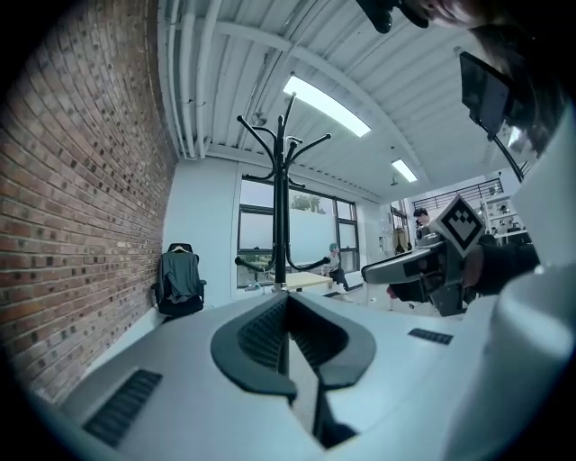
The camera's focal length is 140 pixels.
Q: Given 1 metre, is the spot at column 252, row 195 nearer the camera than that? True or false?
A: False.
Q: Point to a coat rack.
A: column 280, row 207
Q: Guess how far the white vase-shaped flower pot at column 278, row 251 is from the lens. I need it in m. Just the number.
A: Not in the image.
Q: Depth to the spot at column 239, row 209, please. I need it in m. Just the number.
A: 2.38
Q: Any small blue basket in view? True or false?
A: False.
